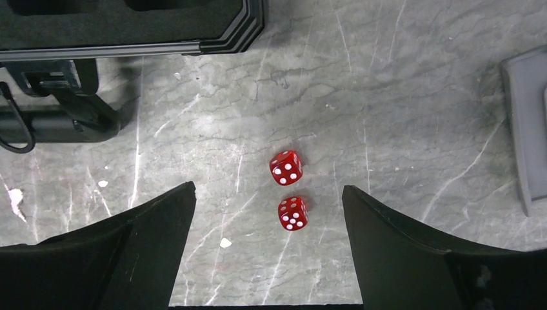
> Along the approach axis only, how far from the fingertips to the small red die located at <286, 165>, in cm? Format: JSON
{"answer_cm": 2.9}
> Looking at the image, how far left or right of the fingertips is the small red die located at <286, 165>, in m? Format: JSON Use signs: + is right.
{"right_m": 0.010}
